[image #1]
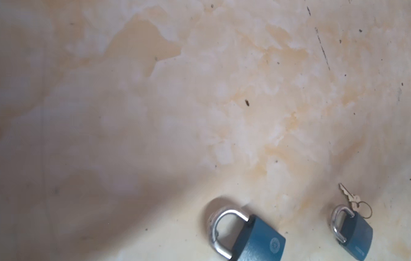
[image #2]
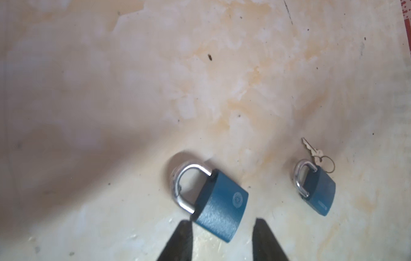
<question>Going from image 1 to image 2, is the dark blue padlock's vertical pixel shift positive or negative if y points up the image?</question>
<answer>positive</answer>
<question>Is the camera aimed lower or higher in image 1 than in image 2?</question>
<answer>higher</answer>
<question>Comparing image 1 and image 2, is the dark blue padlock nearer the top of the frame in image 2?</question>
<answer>yes</answer>
